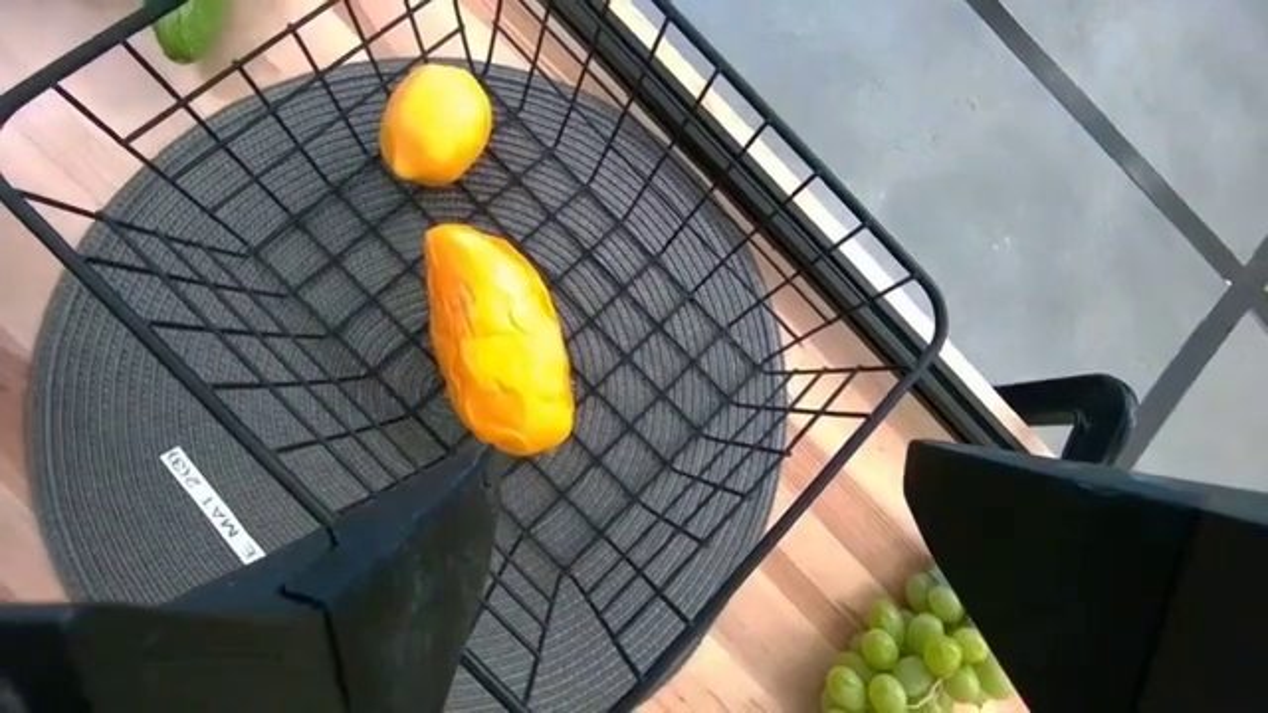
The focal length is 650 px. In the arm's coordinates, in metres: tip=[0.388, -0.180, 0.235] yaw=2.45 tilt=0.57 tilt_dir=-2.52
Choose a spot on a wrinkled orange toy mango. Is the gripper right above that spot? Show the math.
Wrinkled orange toy mango: pixel (496, 319)
Where the gripper would land: (593, 476)
Offset right in the picture ≈ -0.050 m
Offset up in the picture ≈ 0.068 m
Picture right, in the arm's axes = (cos(yaw), sin(yaw)) = (cos(2.45), sin(2.45)) = (-0.770, 0.638)
Picture up, in the arm's axes = (-sin(yaw), cos(yaw)) = (-0.638, -0.770)
Move = offset right × picture right + offset up × picture up = -0.050 × (-0.770, 0.638) + 0.068 × (-0.638, -0.770) = (-0.005, -0.084) m
New position = tip + move = (0.388, -0.180) + (-0.005, -0.084) = (0.383, -0.264) m
Distance to move = √((-0.005)² + (-0.084)²) = 0.084 m
Lined up (within 0.02 m)? 0.084 ≥ 0.02, so no
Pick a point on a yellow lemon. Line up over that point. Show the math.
Yellow lemon: pixel (438, 111)
Where the gripper would land: (593, 476)
Offset right in the picture ≈ -0.084 m
Offset up in the picture ≈ 0.176 m
Picture right, in the arm's axes = (cos(yaw), sin(yaw)) = (cos(2.45), sin(2.45)) = (-0.770, 0.638)
Picture up, in the arm's axes = (-sin(yaw), cos(yaw)) = (-0.638, -0.770)
Move = offset right × picture right + offset up × picture up = -0.084 × (-0.770, 0.638) + 0.176 × (-0.638, -0.770) = (-0.048, -0.189) m
New position = tip + move = (0.388, -0.180) + (-0.048, -0.189) = (0.340, -0.369) m
Distance to move = √((-0.048)² + (-0.189)²) = 0.195 m
Lined up before the move (within 0.02 m)? 0.195 ≥ 0.02, so no
